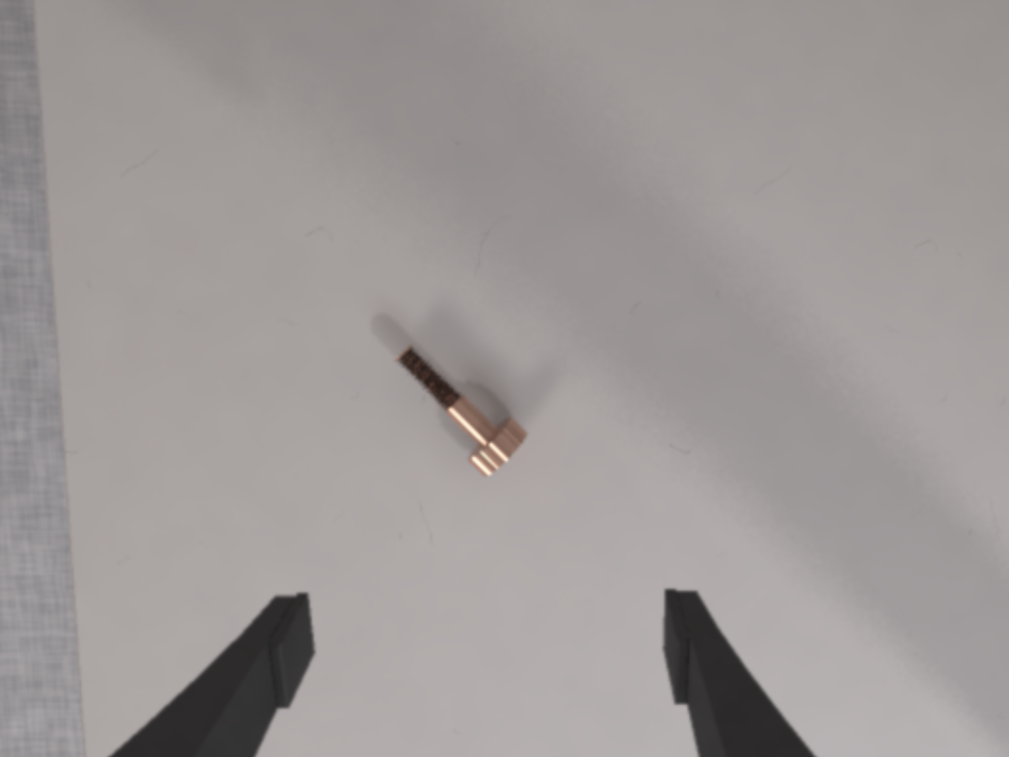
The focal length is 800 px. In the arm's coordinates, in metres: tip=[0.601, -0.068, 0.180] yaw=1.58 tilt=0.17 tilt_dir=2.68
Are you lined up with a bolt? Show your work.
Bolt: at (467, 417)
Spot straight below the gripper: (490, 462)
Gap right in the image ~ -0.009 m
Gap up in the image ~ 0.017 m
Image right, in the arm's axes = (cos(yaw), sin(yaw)) = (cos(1.58), sin(1.58)) = (-0.009, 1.000)
Image up, in the arm's axes = (-sin(yaw), cos(yaw)) = (-1.000, -0.009)
Move = gap right * image right + gap up * image up = -0.009 * (-0.009, 1.000) + 0.017 * (-1.000, -0.009) = (-0.017, -0.009) m
Goal = tip + move = (0.601, -0.068) + (-0.017, -0.009) = (0.584, -0.077) m
Length of the move = sqrt((-0.017)**2 + (-0.009)**2) = 0.019 m
Lined up (within 0.02 m)? 0.019 < 0.02, so yes
